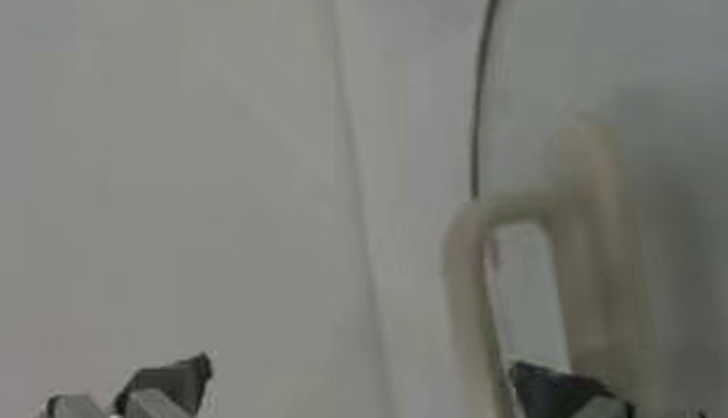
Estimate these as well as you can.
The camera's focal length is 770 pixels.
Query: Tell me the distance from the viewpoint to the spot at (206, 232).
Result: 54.7 cm
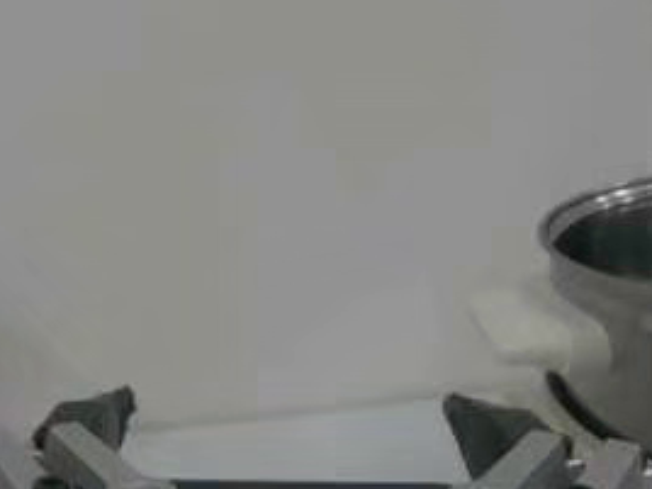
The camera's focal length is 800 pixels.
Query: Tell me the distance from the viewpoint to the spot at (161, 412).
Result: 73.0 cm
